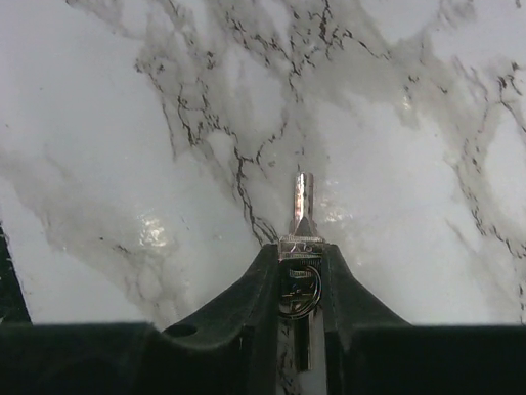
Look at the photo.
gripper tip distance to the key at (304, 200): 0.022 meters.
